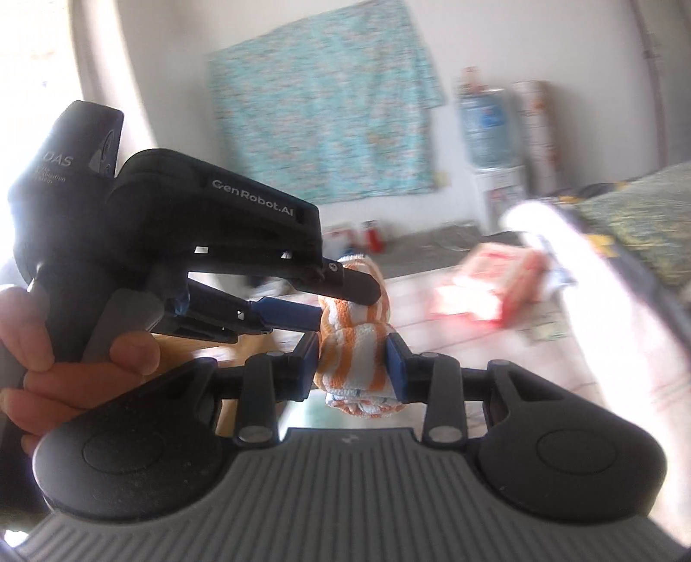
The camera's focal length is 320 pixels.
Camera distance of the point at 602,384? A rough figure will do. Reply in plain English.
About 28 cm from the camera.
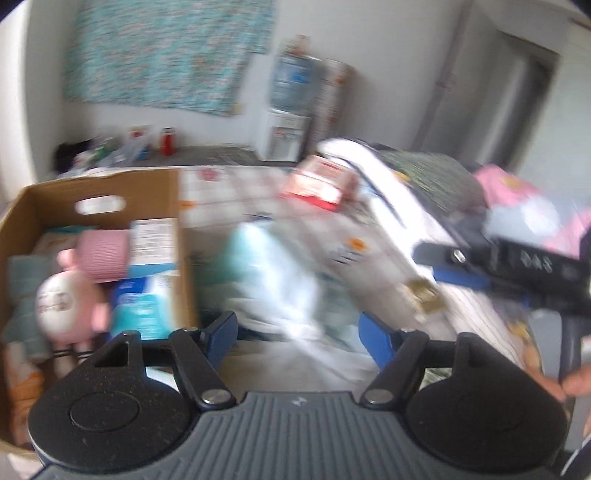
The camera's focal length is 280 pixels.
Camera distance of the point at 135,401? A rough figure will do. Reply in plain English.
About 5 cm from the camera.
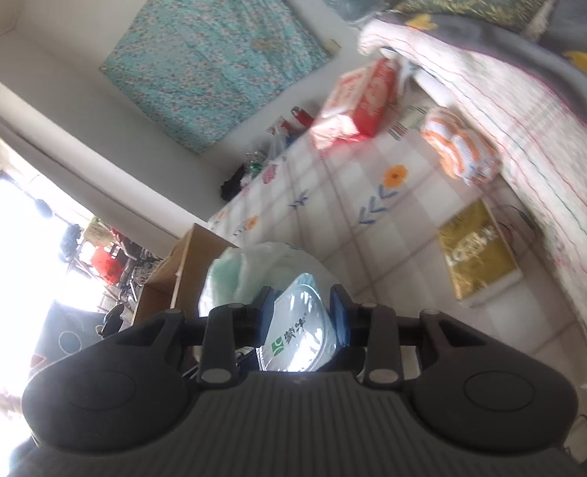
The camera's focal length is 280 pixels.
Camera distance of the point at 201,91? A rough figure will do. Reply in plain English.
About 171 cm from the camera.
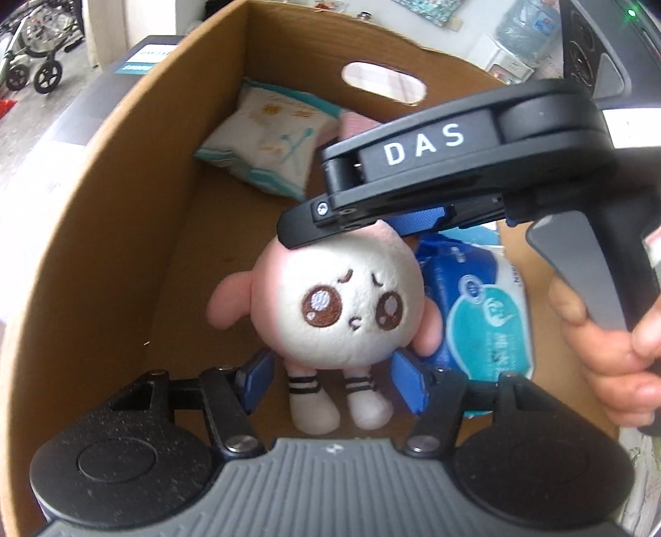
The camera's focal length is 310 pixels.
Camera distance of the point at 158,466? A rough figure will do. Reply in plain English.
About 5 cm from the camera.
